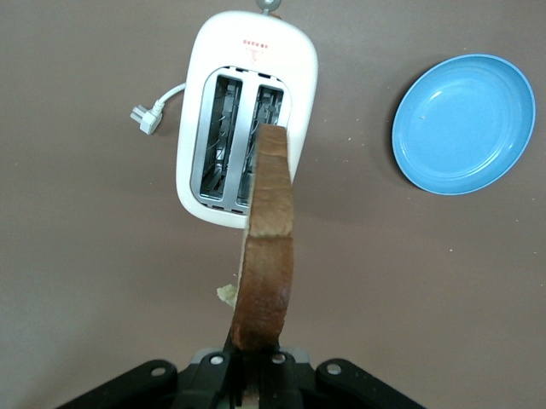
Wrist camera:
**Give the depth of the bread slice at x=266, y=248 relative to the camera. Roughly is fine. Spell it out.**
one hundred thirty millimetres

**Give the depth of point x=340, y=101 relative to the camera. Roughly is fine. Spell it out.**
four hundred seventy-eight millimetres

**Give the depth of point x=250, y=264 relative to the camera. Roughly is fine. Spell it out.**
one hundred twenty-seven millimetres

